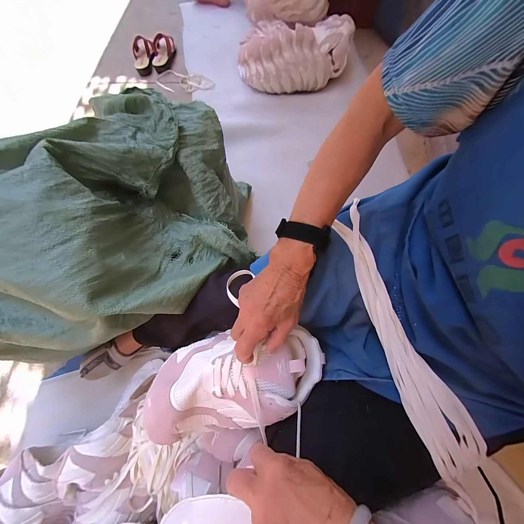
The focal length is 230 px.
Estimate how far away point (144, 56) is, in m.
1.06
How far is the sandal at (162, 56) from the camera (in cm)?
108.8
